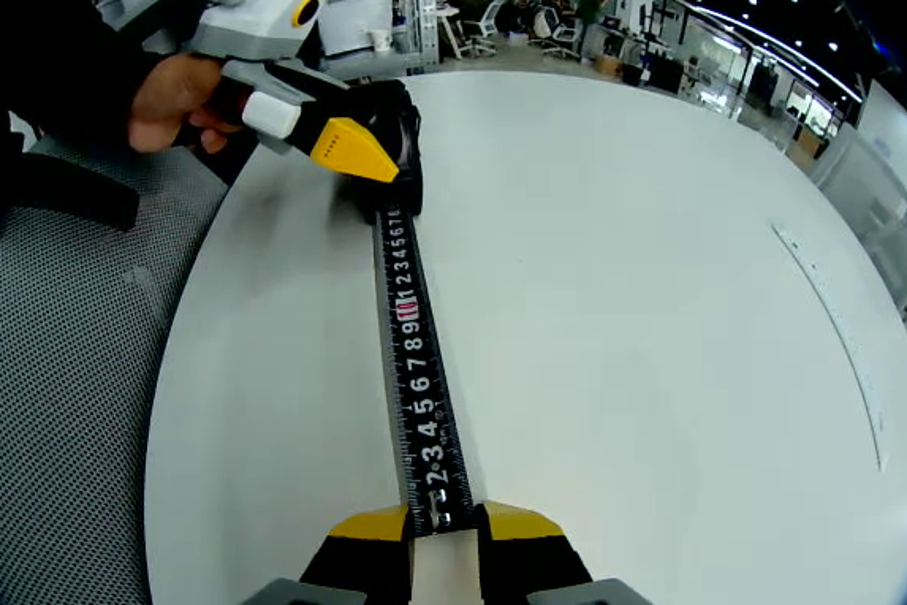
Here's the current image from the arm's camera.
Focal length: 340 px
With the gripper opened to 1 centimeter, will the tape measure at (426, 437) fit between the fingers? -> No
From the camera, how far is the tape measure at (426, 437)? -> About 12.8 centimeters
